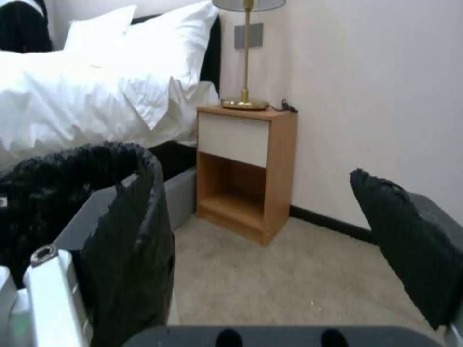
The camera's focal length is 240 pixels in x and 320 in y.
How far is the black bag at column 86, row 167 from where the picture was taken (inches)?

about 15.0 inches

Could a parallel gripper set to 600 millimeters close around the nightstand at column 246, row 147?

yes

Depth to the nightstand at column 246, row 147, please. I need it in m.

about 1.015 meters

